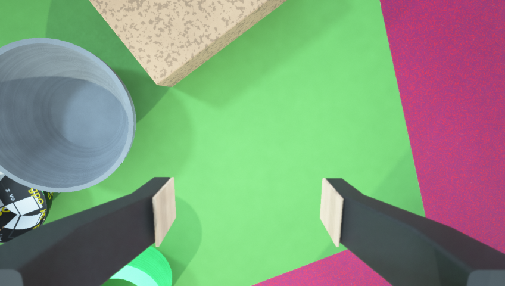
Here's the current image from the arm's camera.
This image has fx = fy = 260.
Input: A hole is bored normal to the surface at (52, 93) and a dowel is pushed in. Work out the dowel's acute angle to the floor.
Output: 40 deg
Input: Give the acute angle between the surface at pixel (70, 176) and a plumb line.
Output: 21 deg
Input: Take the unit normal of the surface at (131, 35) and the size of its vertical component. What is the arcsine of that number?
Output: 90 deg
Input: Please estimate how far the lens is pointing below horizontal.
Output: 78 deg
